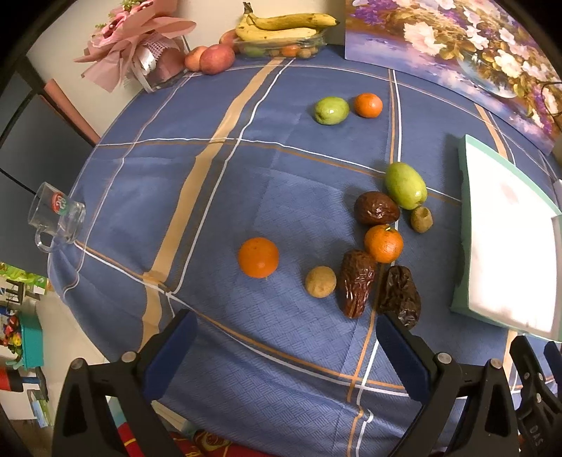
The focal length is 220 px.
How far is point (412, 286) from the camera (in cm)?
15.6
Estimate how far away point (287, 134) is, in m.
0.242
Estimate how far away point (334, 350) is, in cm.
16.9
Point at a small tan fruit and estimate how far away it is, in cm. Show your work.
Position in the image: (320, 278)
Edges: (305, 282), (336, 282)
Span in pixels = 336 - 305 = 31 px
True span ≈ 2.6 cm
Depth = focal length · true span / span in pixels = 220 · 2.6 / 31 = 18.5 cm
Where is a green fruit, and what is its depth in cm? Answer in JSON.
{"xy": [406, 187], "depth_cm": 17.2}
